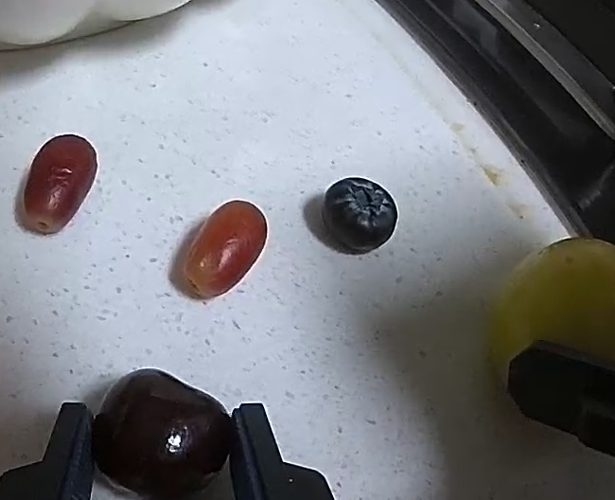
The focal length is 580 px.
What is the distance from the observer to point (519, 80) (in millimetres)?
249

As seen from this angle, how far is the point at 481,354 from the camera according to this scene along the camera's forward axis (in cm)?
16.1

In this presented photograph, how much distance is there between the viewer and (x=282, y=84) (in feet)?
0.71

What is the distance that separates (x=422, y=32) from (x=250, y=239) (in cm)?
16.4

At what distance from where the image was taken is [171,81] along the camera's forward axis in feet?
0.68

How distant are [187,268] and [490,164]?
127 millimetres

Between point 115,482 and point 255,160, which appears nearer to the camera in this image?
point 115,482

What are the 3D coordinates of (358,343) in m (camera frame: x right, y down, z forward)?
(0.014, 0.025, 0.155)

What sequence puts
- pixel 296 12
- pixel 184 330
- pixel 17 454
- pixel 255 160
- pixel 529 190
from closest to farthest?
1. pixel 17 454
2. pixel 184 330
3. pixel 255 160
4. pixel 529 190
5. pixel 296 12

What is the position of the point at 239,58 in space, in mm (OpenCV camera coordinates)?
(-25, -77, 223)

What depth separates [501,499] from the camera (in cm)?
13.6

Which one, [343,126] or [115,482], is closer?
[115,482]

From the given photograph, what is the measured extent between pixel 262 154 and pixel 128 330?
0.08 metres

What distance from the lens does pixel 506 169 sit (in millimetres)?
214

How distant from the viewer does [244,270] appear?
6.07 inches

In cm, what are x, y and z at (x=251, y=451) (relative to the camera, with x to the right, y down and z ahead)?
(-0.9, 3.7, 10.3)

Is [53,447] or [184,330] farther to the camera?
[184,330]

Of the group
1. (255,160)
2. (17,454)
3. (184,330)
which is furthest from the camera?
(255,160)

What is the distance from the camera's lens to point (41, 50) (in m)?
0.21

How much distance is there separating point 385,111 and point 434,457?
131mm

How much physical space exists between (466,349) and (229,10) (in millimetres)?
177

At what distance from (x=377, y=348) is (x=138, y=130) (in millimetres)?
106

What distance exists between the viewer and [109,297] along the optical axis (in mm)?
147
